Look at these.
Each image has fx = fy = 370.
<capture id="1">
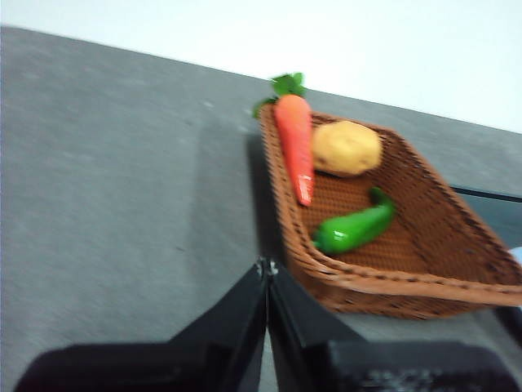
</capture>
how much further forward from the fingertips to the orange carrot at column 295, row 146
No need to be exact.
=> about 27 centimetres
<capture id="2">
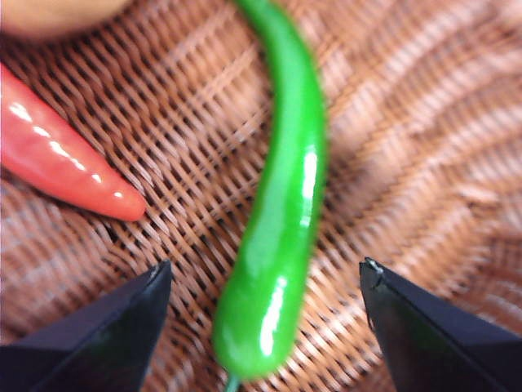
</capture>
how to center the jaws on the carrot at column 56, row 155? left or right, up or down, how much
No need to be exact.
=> 8 centimetres left; 4 centimetres up
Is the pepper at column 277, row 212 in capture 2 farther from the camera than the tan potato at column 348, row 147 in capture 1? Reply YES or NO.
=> NO
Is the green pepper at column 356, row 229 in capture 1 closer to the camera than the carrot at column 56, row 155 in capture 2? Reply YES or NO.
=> NO
